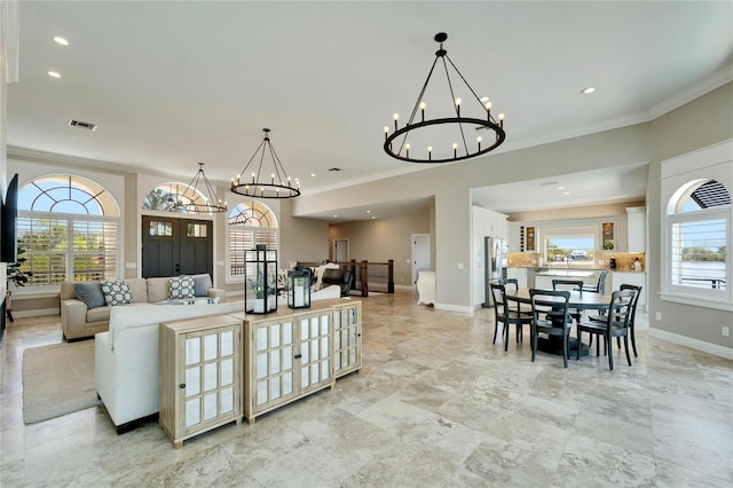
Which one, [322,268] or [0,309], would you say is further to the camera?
[322,268]

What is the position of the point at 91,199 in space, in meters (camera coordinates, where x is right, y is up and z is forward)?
(-6.22, 1.00, 7.27)

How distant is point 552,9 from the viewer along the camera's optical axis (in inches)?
105

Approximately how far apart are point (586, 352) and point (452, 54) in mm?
3970

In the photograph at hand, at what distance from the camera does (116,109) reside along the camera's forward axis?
4523 millimetres

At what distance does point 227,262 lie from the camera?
9445 mm

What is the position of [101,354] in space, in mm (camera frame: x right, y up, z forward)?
(-2268, -945, 2752)

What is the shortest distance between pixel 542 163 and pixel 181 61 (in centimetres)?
563

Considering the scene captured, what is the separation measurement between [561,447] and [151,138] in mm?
6981

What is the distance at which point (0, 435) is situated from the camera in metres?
2.36

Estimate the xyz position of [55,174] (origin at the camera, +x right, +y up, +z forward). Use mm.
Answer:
(-6570, 1464, 6797)

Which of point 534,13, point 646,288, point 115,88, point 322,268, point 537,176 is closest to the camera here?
point 534,13

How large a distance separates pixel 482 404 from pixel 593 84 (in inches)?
153

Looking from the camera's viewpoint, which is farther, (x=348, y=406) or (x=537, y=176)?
(x=537, y=176)

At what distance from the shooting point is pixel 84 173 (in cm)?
710

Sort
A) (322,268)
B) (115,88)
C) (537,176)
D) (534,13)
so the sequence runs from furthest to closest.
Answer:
(322,268) → (537,176) → (115,88) → (534,13)

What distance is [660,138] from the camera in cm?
464

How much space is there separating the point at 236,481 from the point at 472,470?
141cm

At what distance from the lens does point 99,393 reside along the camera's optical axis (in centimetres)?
290

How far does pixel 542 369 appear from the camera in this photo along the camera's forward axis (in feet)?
12.0

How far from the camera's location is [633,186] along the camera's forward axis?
650 cm

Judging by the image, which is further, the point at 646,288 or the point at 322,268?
the point at 322,268

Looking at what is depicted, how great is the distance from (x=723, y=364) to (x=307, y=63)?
5.81 metres
